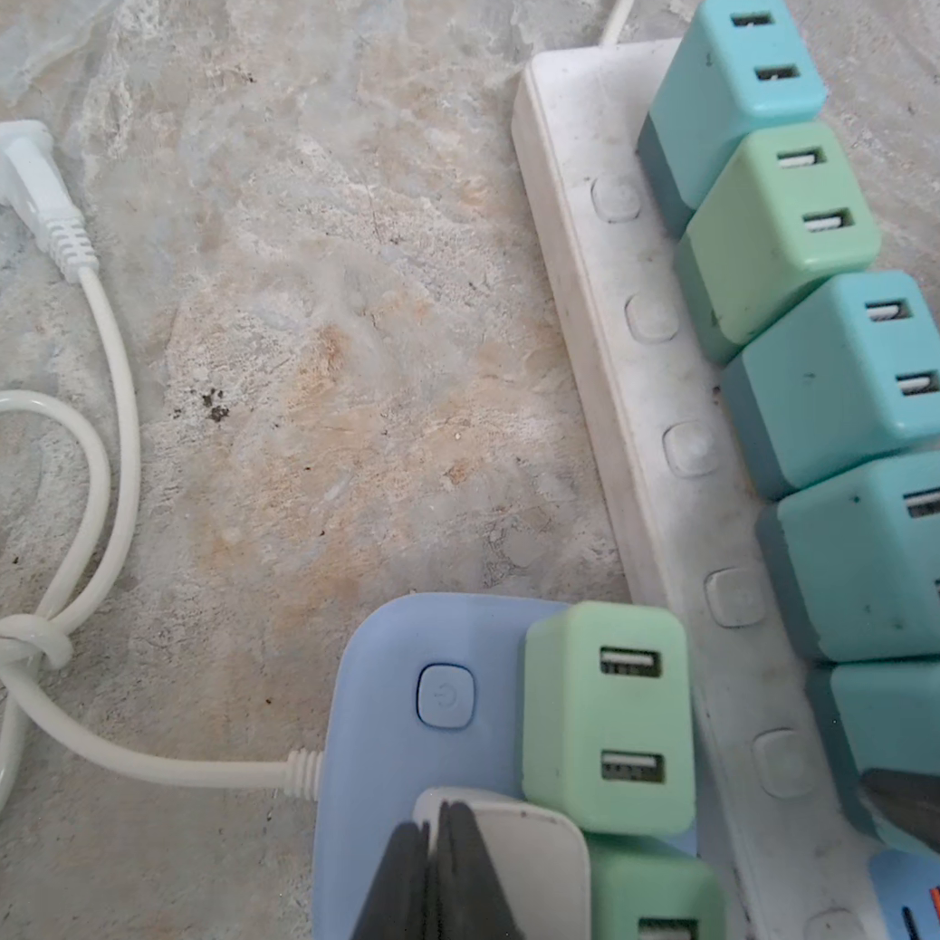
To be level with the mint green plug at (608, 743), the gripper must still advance 2.2 centimeters.
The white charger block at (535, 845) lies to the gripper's right.
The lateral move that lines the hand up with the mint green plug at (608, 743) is 3.2 centimeters to the right.
